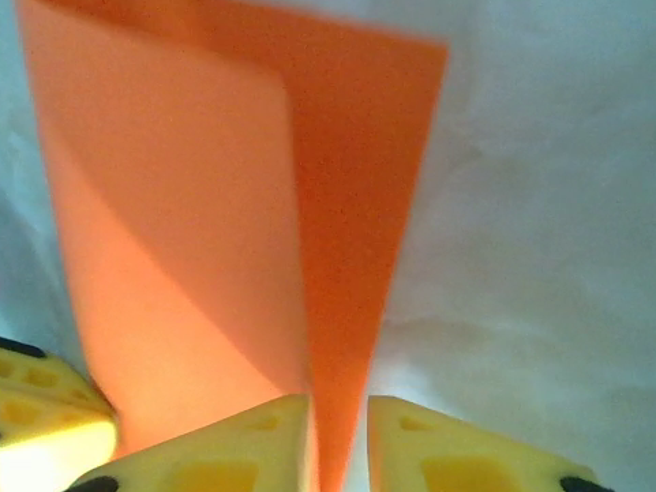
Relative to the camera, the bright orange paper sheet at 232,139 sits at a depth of 108 mm.
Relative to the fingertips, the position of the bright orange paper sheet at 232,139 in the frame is higher.
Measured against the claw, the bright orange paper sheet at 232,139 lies left.
